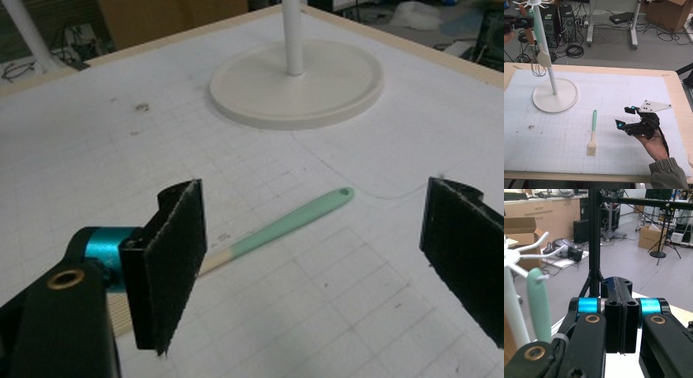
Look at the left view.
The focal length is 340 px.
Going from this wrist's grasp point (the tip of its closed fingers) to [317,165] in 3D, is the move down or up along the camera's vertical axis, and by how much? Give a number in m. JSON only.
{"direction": "up", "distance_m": 0.026}

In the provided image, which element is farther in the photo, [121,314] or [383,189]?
[383,189]

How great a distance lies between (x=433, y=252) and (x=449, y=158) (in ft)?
0.723

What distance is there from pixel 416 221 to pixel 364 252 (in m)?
0.049

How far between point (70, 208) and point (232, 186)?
0.140m

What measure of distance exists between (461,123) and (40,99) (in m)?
0.513

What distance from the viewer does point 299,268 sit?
0.227 meters

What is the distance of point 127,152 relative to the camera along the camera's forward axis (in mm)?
357

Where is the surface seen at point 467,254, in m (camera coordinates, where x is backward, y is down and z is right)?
(-0.080, 0.016, 0.053)

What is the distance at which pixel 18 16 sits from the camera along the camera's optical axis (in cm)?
175.4

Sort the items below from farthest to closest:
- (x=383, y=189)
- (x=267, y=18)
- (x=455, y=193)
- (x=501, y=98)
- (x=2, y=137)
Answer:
(x=267, y=18) > (x=2, y=137) > (x=501, y=98) > (x=383, y=189) > (x=455, y=193)

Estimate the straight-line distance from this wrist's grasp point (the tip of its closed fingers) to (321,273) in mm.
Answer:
124

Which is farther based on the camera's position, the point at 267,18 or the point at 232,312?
the point at 267,18

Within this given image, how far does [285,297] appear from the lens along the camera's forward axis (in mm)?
214

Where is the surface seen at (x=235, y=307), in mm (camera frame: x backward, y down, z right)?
(-214, 74, -10)

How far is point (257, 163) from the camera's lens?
31.4 centimetres

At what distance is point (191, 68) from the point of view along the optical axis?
48.7 cm

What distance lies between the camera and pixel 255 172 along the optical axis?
0.305 metres

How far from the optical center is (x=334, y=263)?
0.226 meters

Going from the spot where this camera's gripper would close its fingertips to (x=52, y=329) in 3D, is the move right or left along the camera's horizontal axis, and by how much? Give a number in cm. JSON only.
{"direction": "left", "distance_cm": 4.7}

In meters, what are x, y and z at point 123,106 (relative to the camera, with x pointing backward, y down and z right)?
(-0.430, -0.101, -0.155)

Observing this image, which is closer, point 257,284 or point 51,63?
point 257,284

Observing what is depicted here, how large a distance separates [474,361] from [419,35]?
234.7 centimetres

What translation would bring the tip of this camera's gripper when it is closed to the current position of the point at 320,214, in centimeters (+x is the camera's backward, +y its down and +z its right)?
(-14.2, 1.3, 3.4)

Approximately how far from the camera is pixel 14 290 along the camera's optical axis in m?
0.250

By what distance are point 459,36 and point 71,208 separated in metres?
2.370

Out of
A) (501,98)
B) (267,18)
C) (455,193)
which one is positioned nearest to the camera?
(455,193)
